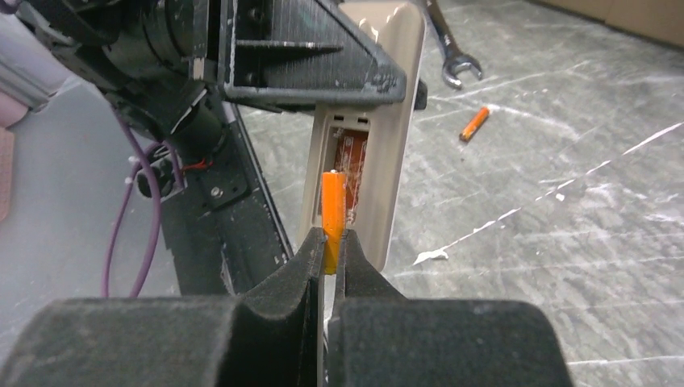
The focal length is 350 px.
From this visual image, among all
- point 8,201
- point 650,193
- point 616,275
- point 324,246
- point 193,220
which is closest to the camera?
point 324,246

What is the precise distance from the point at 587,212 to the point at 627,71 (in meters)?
0.175

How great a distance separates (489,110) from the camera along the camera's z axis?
0.384 m

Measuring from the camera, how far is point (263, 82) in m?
0.170

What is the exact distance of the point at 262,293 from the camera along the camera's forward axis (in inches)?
3.17

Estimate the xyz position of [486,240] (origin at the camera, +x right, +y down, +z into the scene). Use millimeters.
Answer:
(129, 46, 326)

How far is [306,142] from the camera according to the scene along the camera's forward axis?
422 mm

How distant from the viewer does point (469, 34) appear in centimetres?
43.9

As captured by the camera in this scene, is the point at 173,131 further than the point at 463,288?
Yes

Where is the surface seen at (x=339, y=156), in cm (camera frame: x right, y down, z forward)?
(-0.5, -1.8, 17.7)

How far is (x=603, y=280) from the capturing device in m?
0.291

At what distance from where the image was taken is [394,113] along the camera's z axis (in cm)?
16.1

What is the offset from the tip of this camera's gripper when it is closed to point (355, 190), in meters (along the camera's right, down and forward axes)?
(0.009, -0.019, 0.021)

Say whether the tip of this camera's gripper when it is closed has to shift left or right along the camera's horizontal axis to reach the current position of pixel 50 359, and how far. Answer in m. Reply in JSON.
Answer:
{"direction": "left", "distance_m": 0.020}

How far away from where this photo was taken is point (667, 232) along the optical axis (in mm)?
295

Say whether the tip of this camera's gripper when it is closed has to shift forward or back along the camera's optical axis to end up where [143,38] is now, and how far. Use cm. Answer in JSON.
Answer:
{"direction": "forward", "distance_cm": 5.7}

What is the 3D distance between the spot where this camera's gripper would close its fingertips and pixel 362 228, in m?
0.022

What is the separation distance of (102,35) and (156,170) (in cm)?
25.9

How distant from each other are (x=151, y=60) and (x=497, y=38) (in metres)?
0.385

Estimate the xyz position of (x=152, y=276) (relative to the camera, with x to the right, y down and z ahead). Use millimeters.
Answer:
(-216, 94, 384)

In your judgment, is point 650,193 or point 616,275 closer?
point 616,275

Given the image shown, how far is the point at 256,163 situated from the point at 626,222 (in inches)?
15.00

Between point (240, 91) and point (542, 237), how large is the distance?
288mm

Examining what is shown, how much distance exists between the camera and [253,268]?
1.195ft

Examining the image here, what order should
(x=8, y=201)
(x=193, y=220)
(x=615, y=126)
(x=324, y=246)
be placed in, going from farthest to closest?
1. (x=8, y=201)
2. (x=193, y=220)
3. (x=615, y=126)
4. (x=324, y=246)

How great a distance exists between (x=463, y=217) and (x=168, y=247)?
0.323m

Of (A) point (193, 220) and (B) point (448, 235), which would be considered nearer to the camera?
(B) point (448, 235)
